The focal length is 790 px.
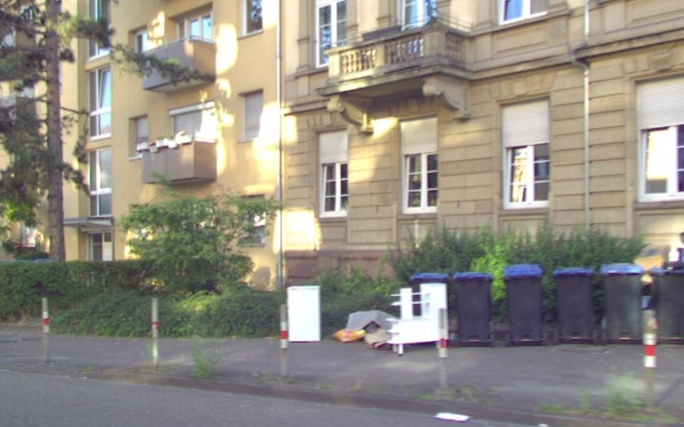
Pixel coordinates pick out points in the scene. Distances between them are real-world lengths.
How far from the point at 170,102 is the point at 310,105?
603 centimetres

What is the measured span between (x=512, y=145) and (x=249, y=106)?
8005mm

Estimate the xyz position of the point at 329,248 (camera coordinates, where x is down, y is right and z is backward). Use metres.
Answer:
(0.83, -0.31, -19.34)

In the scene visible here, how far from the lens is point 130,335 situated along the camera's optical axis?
13832 millimetres

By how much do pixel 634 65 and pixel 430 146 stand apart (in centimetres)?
479

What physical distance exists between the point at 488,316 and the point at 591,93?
5.32 m

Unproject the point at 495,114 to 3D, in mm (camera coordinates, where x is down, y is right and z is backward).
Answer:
(-1958, 3079, -16338)

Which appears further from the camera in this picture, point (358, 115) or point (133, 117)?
point (133, 117)

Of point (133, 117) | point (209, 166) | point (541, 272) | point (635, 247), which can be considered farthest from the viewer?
point (133, 117)

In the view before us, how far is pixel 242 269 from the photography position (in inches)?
780

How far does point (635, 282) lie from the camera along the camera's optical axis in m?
11.1

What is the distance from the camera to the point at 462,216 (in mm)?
16773

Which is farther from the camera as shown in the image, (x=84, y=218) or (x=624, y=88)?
(x=84, y=218)

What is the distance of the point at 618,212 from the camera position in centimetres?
1436

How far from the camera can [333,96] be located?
17.6 metres

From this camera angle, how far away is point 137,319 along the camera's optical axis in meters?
14.1

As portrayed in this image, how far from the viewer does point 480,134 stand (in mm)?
16487

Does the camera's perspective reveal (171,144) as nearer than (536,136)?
No

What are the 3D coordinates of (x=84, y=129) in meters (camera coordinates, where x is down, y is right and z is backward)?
(-2.89, -9.15, -27.43)

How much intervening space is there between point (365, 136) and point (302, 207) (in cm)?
260

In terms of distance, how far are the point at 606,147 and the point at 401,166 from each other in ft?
16.2

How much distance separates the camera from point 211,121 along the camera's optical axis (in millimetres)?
22590

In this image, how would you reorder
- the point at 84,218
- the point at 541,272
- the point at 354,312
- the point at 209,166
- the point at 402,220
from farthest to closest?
the point at 84,218 → the point at 209,166 → the point at 402,220 → the point at 354,312 → the point at 541,272
